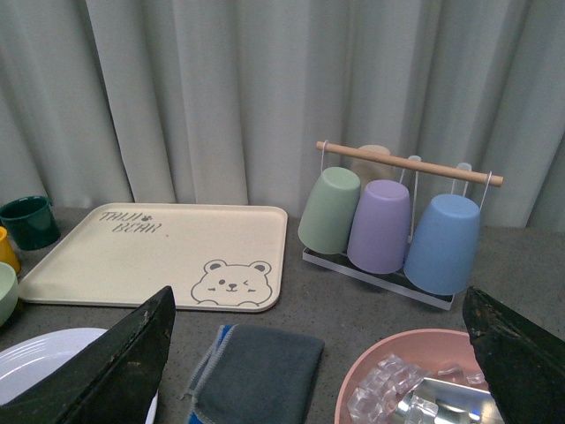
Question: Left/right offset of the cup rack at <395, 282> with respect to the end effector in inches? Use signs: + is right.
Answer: +6.0

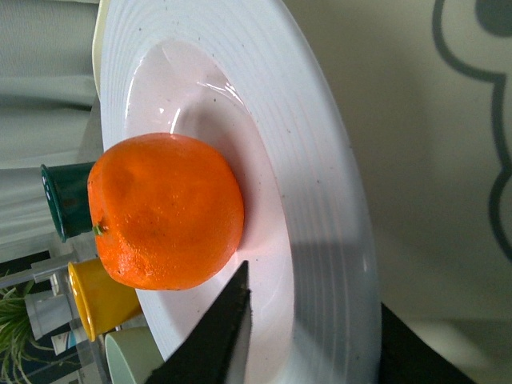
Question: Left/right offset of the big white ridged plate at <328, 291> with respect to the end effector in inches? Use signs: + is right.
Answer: +0.4

